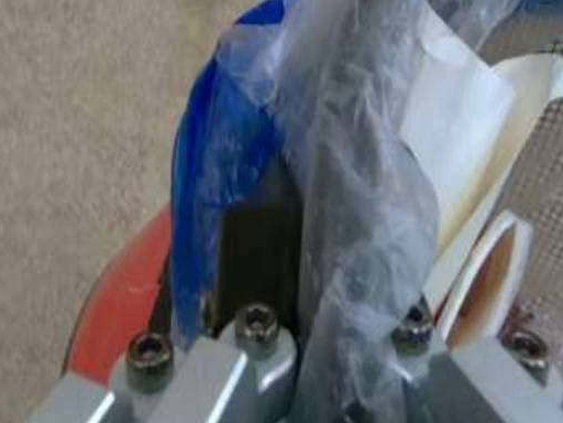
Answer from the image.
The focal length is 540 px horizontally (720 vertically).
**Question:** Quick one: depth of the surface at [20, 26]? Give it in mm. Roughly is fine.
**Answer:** 517 mm.

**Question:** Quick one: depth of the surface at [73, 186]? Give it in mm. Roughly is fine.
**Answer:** 492 mm.

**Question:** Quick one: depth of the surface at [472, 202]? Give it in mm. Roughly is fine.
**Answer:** 182 mm.

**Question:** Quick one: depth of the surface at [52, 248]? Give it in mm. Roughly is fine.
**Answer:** 464 mm.

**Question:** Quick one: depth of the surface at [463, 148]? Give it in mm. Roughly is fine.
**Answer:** 169 mm.

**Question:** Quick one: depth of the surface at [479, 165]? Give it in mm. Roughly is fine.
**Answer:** 179 mm.

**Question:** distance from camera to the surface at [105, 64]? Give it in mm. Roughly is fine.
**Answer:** 555 mm.

